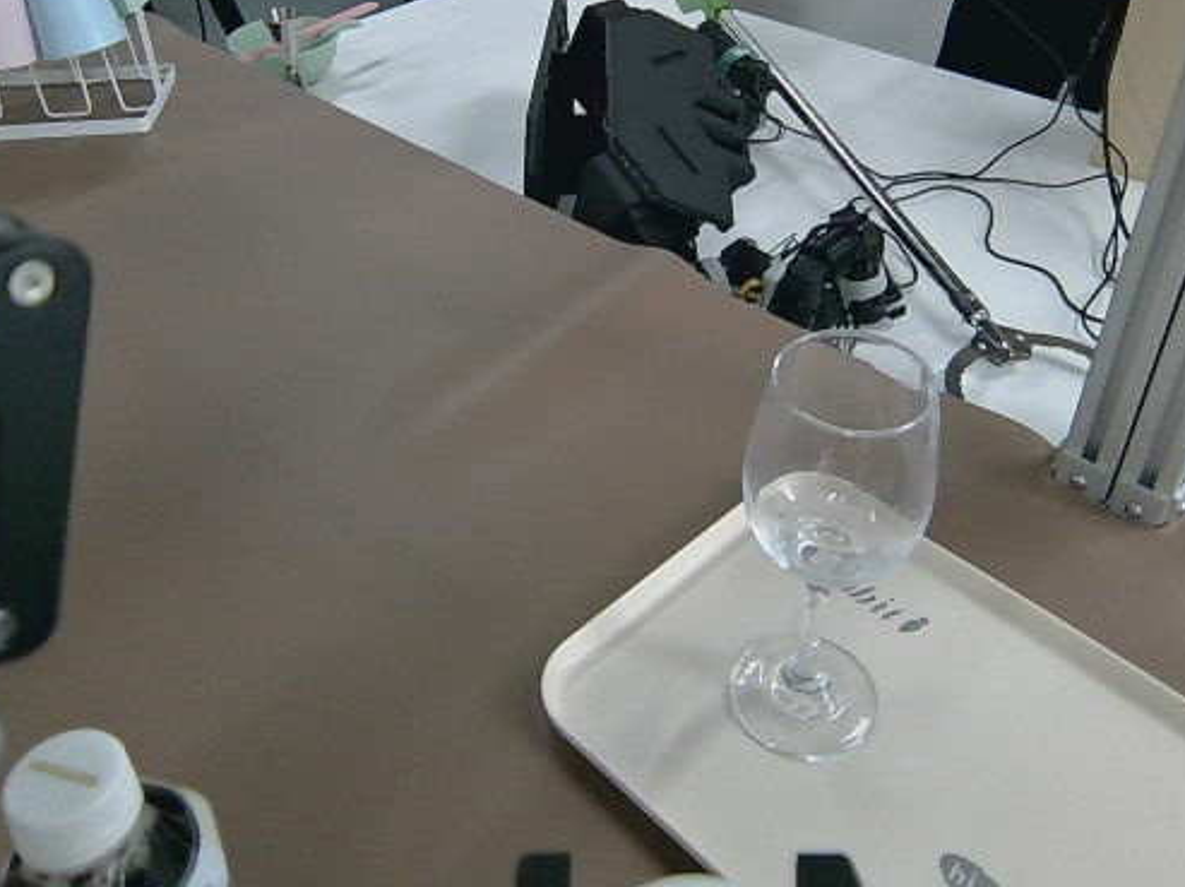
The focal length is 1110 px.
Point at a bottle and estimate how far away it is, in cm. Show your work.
Position in the image: (87, 820)
Edges: (3, 807), (207, 807)
Size in pixels = 207 - 3 = 204 px
Actual size ≈ 5.3 cm
Depth = focal length * actual size / size in pixels = 1110 * 5.3 / 204 = 28.8 cm
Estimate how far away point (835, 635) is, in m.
0.570
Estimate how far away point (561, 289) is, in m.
0.832
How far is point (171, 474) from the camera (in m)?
0.675
